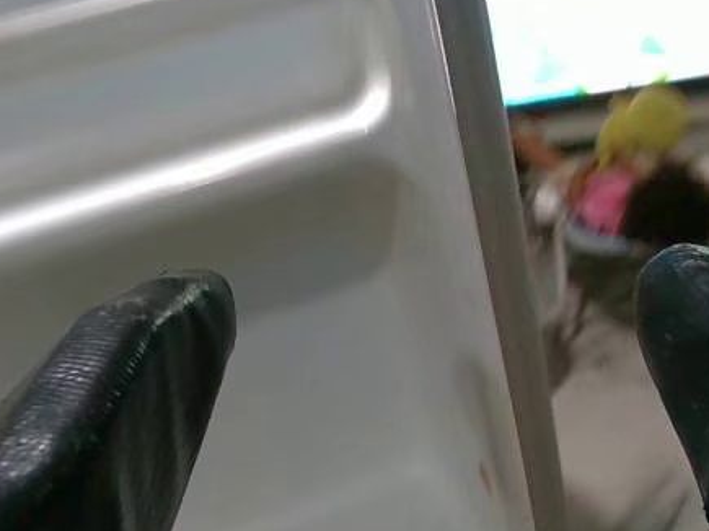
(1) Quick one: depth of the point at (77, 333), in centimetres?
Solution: 7.2 centimetres.
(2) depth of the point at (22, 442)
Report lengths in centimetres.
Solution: 6.5 centimetres.
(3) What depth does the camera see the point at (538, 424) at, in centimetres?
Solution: 33.9 centimetres.
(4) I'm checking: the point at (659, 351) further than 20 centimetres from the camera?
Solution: No.
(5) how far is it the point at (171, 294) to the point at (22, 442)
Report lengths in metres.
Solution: 0.030 metres.
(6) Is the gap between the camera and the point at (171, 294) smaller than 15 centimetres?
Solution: Yes.
